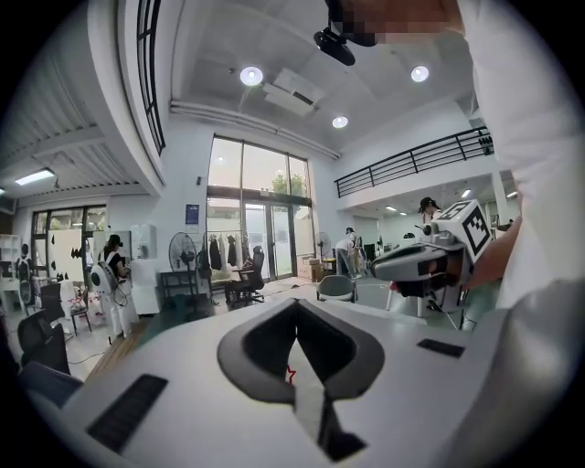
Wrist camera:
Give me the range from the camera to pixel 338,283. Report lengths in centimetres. Its depth is about 151.1 centimetres.
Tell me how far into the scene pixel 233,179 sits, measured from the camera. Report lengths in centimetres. Pixel 233,179 sits about 341.0 centimetres away.
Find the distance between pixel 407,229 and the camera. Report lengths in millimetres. Somewhere near 5160 millimetres.
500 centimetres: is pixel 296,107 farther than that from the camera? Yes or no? no
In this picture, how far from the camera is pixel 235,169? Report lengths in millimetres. Depth: 3461 millimetres.
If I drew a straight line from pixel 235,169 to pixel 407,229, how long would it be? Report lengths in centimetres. It's about 704.3 centimetres.
